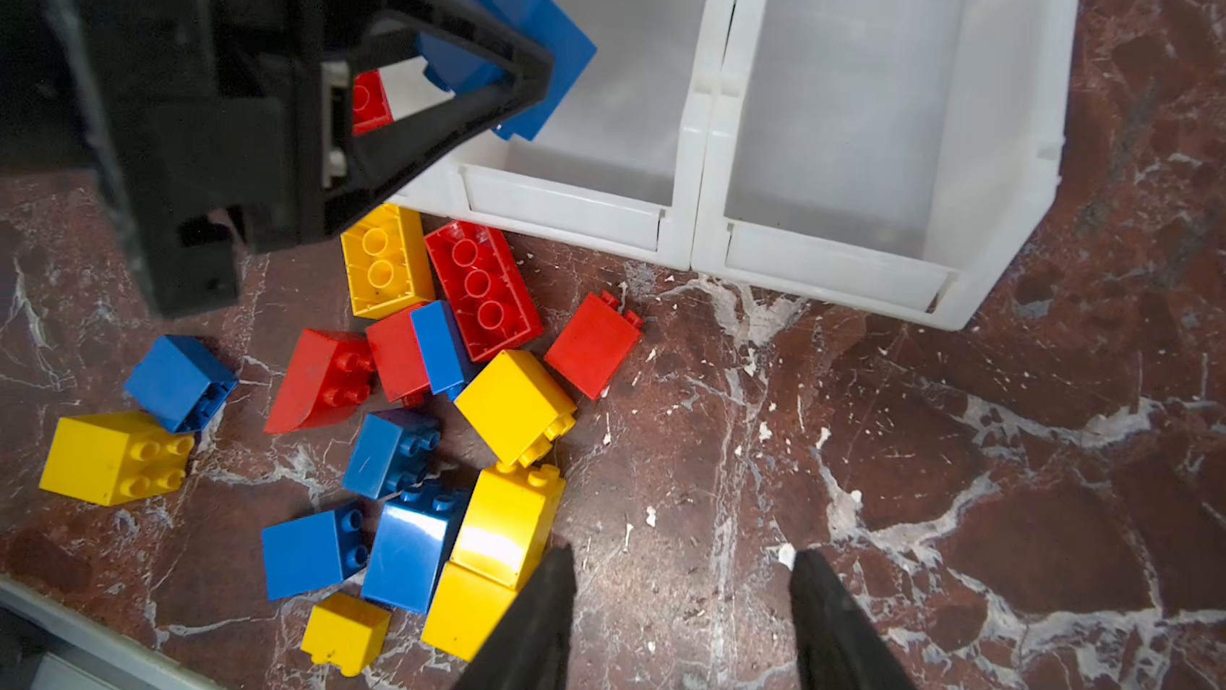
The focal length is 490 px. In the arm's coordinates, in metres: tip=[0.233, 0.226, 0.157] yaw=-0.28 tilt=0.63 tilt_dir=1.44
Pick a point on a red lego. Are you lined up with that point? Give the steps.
Red lego: at (600, 335)
Spot straight below the gripper: (703, 448)
Error right in the image ≈ -0.049 m
Error up in the image ≈ 0.050 m
Image right, in the arm's axes = (cos(yaw), sin(yaw)) = (cos(-0.28), sin(-0.28)) = (0.961, -0.276)
Image up, in the arm's axes = (-sin(yaw), cos(yaw)) = (0.276, 0.961)
Move = error right * image right + error up * image up = -0.049 * (0.961, -0.276) + 0.050 * (0.276, 0.961) = (-0.033, 0.062) m
New position = tip + move = (0.233, 0.226) + (-0.033, 0.062) = (0.200, 0.288) m
Length of the move = sqrt((-0.033)^2 + 0.062^2) = 0.070 m
Lined up (within 0.02 m)? 0.070 >= 0.02, so no
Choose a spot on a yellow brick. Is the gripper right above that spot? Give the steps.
Yellow brick: at (118, 458)
Spot straight below the gripper: (703, 448)
Error right in the image ≈ -0.277 m
Error up in the image ≈ -0.004 m
Image right, in the arm's axes = (cos(yaw), sin(yaw)) = (cos(-0.28), sin(-0.28)) = (0.961, -0.276)
Image up, in the arm's axes = (-sin(yaw), cos(yaw)) = (0.276, 0.961)
Move = error right * image right + error up * image up = -0.277 * (0.961, -0.276) + (-0.004) * (0.276, 0.961) = (-0.267, 0.073) m
New position = tip + move = (0.233, 0.226) + (-0.267, 0.073) = (-0.034, 0.299) m
Length of the move = sqrt((-0.267)^2 + 0.073^2) = 0.277 m
Lined up (within 0.02 m)? 0.277 >= 0.02, so no
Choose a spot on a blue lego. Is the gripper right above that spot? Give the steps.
Blue lego: at (181, 383)
Spot straight below the gripper: (703, 448)
Error right in the image ≈ -0.267 m
Error up in the image ≈ 0.029 m
Image right, in the arm's axes = (cos(yaw), sin(yaw)) = (cos(-0.28), sin(-0.28)) = (0.961, -0.276)
Image up, in the arm's axes = (-sin(yaw), cos(yaw)) = (0.276, 0.961)
Move = error right * image right + error up * image up = -0.267 * (0.961, -0.276) + 0.029 * (0.276, 0.961) = (-0.249, 0.102) m
New position = tip + move = (0.233, 0.226) + (-0.249, 0.102) = (-0.016, 0.328) m
Length of the move = sqrt((-0.249)^2 + 0.102^2) = 0.269 m
Lined up (within 0.02 m)? 0.269 >= 0.02, so no
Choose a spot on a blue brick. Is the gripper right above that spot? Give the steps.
Blue brick: at (397, 437)
Spot straight below the gripper: (703, 448)
Error right in the image ≈ -0.137 m
Error up in the image ≈ 0.007 m
Image right, in the arm's axes = (cos(yaw), sin(yaw)) = (cos(-0.28), sin(-0.28)) = (0.961, -0.276)
Image up, in the arm's axes = (-sin(yaw), cos(yaw)) = (0.276, 0.961)
Move = error right * image right + error up * image up = -0.137 * (0.961, -0.276) + 0.007 * (0.276, 0.961) = (-0.130, 0.045) m
New position = tip + move = (0.233, 0.226) + (-0.130, 0.045) = (0.103, 0.271) m
Length of the move = sqrt((-0.130)^2 + 0.045^2) = 0.138 m
Lined up (within 0.02 m)? 0.138 >= 0.02, so no
